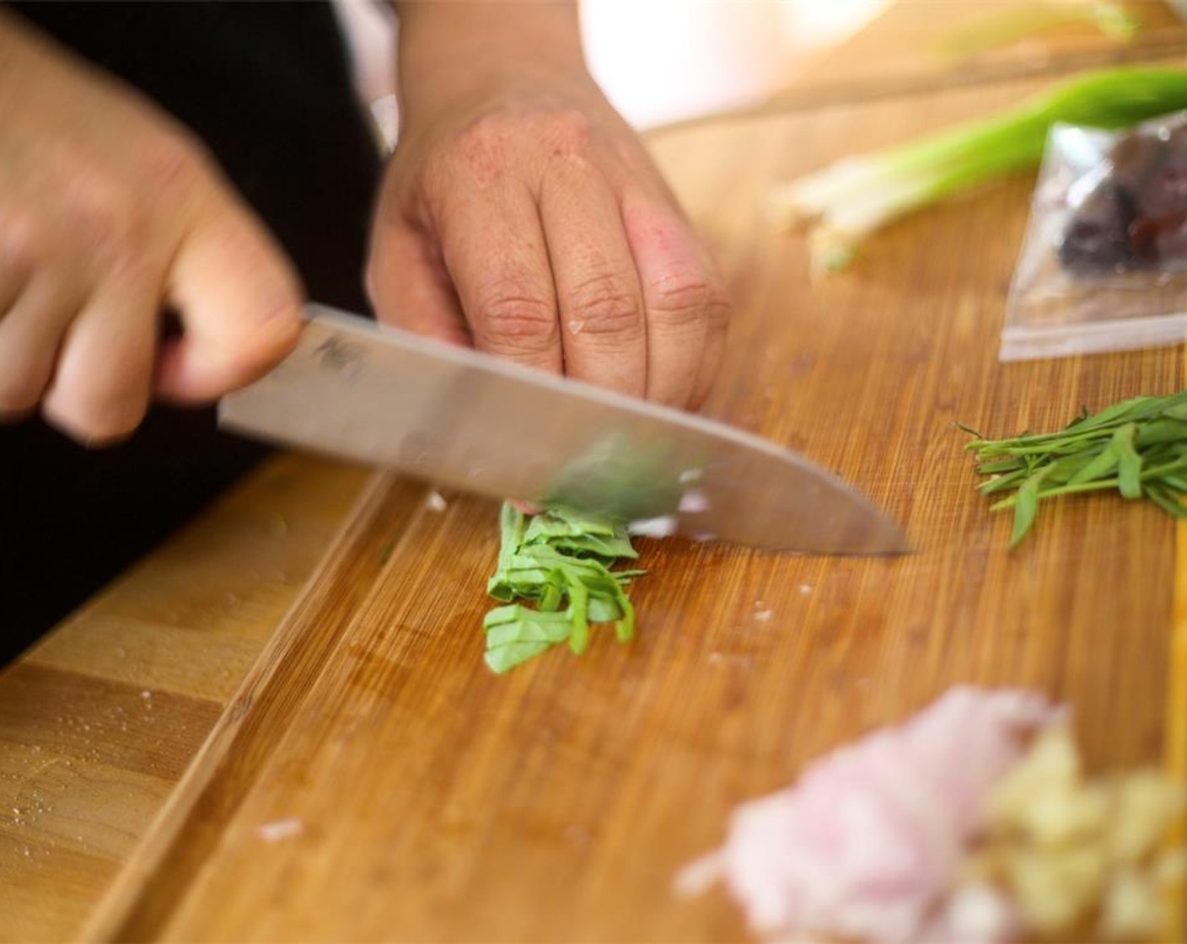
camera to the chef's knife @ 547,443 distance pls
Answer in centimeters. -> 48.7 centimeters
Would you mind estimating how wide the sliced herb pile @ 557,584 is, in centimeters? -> 4.6 centimeters
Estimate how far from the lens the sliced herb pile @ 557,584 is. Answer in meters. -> 0.506 meters
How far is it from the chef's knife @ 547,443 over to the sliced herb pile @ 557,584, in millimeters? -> 43 millimeters
